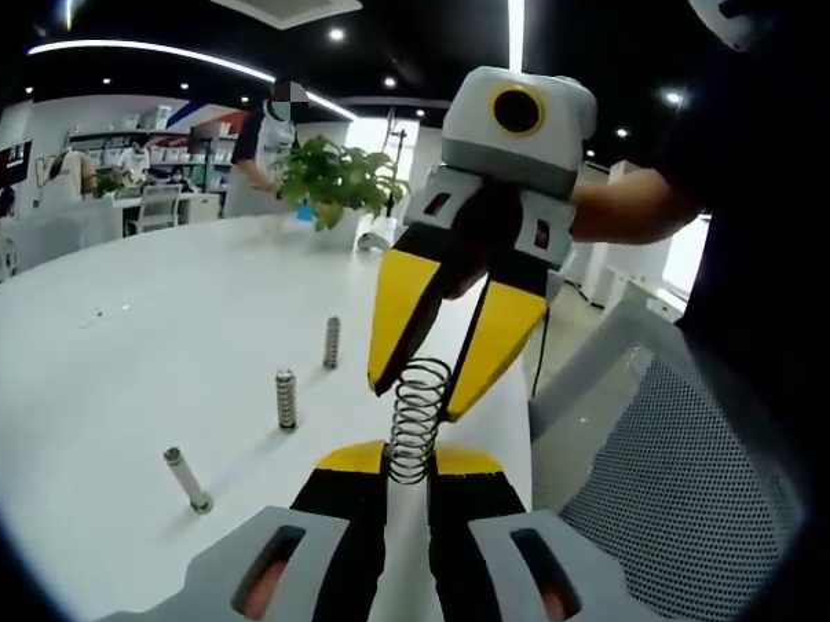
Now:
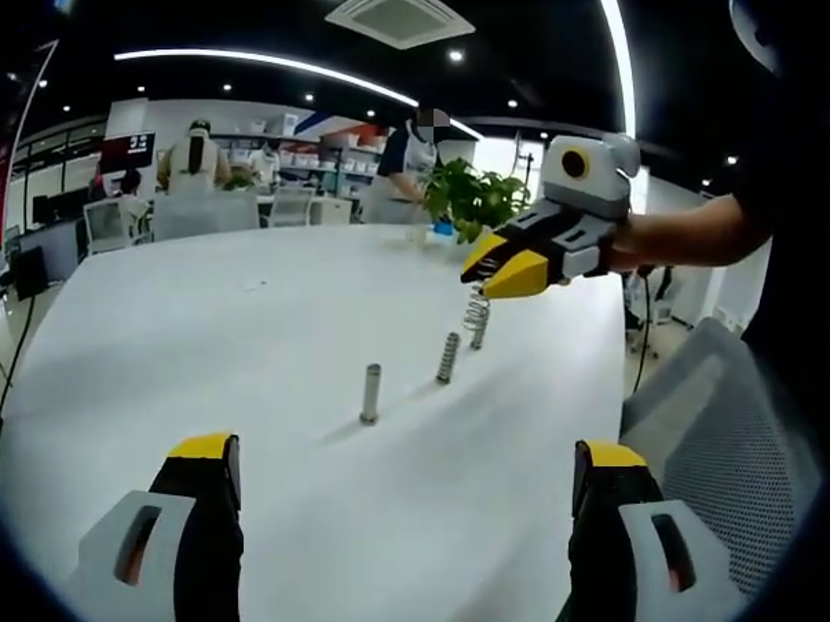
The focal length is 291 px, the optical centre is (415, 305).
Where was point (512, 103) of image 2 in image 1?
[390, 82]
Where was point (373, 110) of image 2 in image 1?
[247, 96]
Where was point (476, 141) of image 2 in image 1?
[350, 121]
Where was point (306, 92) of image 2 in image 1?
[182, 81]
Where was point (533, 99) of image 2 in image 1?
[411, 77]
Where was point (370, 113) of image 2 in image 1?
[244, 99]
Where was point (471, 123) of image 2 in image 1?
[346, 103]
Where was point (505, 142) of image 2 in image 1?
[379, 120]
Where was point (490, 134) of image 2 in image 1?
[365, 114]
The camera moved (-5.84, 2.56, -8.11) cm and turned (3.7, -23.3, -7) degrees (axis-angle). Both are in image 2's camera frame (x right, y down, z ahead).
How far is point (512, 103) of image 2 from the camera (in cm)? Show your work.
Match in image 1: (390, 82)
Lens distortion: too large to triangulate
Estimated depth ≈ 383.4 cm
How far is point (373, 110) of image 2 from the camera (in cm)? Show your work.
Match in image 1: (247, 96)
Lens distortion: too large to triangulate
Estimated depth ≈ 444.9 cm
